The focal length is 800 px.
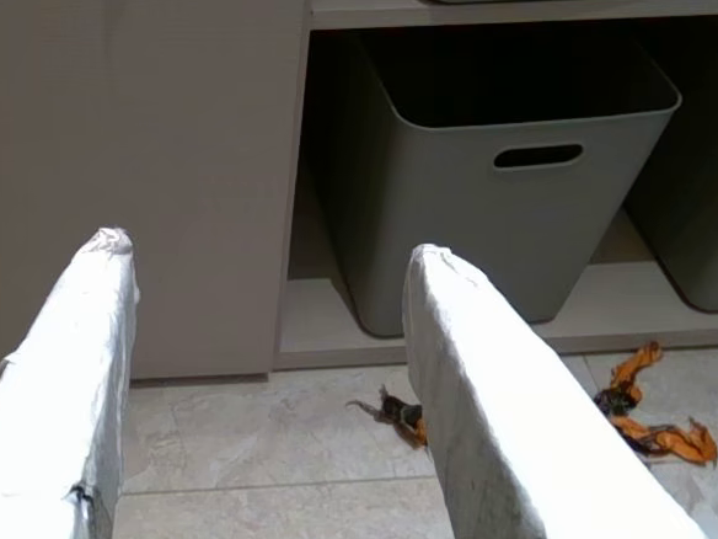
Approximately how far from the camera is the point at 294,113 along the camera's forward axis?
658 mm

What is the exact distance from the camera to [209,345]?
2.780 ft

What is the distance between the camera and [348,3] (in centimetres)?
62.1

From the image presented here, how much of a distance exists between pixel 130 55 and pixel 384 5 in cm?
19.1

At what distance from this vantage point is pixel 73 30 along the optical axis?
0.555 meters

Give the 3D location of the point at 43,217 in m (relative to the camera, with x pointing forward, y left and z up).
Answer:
(0.670, 0.275, 0.047)

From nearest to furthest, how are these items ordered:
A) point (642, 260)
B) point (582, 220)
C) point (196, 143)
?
point (196, 143)
point (582, 220)
point (642, 260)

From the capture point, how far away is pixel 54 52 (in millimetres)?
564

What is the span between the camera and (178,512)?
2.597ft

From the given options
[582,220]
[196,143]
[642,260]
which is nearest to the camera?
[196,143]

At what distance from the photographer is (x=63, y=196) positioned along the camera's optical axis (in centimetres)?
65.9

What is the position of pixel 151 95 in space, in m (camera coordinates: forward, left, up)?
(0.610, 0.160, 0.134)

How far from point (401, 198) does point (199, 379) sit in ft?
1.044

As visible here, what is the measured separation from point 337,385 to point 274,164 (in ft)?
1.082

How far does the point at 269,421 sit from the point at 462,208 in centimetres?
30.7

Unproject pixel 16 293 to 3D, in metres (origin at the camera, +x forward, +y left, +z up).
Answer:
(0.731, 0.329, -0.022)

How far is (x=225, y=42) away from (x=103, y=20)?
0.293 feet

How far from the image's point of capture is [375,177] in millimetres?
793

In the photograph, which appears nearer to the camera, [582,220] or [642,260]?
[582,220]

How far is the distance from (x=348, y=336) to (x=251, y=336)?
0.425 feet

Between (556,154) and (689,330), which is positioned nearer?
(556,154)

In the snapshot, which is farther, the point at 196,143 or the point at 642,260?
the point at 642,260

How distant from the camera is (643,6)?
0.665m
